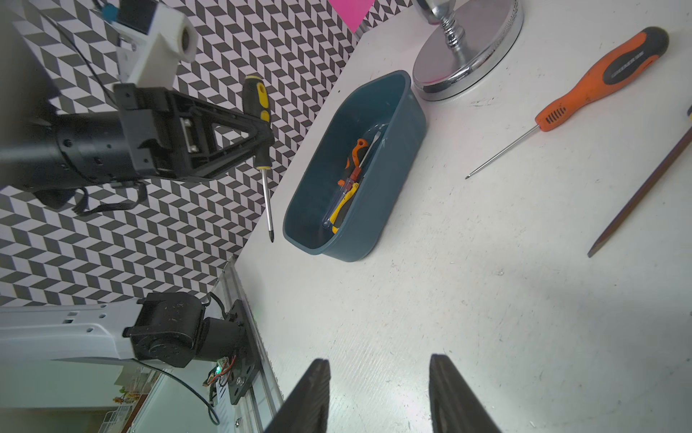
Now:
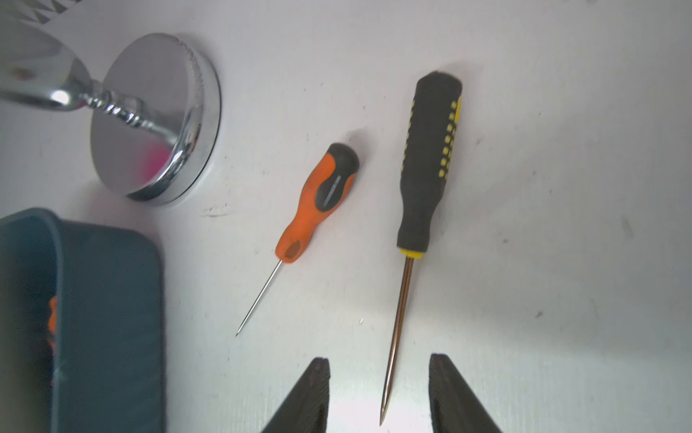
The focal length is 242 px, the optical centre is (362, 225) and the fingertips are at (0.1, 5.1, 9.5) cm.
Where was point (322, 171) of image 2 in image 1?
[628, 45]
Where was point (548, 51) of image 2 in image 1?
out of view
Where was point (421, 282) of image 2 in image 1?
out of view
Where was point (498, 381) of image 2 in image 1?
out of view
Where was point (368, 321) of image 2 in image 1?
[608, 181]
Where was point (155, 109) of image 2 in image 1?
[466, 41]
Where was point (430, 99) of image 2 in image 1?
out of view
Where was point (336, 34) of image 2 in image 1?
out of view
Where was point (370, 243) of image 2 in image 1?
[645, 120]
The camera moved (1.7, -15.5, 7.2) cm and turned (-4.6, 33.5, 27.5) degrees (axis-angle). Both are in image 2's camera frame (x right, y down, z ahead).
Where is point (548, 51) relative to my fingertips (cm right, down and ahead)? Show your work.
Match in image 1: out of view, so can't triangulate
Depth ≈ 13.5 cm
Right of the camera ≈ 10.3 cm
Down from the camera ≈ -9.1 cm
From the fingertips = (right, down, depth) − fingertips = (10.3, -9.1, 13.5) − (0.1, 5.1, 9.5) = (10.2, -14.2, 4.0) cm
Between the fingers? no
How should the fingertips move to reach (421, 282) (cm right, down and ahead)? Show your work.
Match in image 1: out of view, so can't triangulate
Depth ≈ 14.6 cm
Right of the camera ≈ 3.5 cm
Down from the camera ≈ 3.2 cm
From the fingertips = (right, down, depth) − fingertips = (3.5, 3.2, 14.6) − (0.1, 5.1, 9.5) = (3.4, -1.9, 5.1) cm
Between the fingers? no
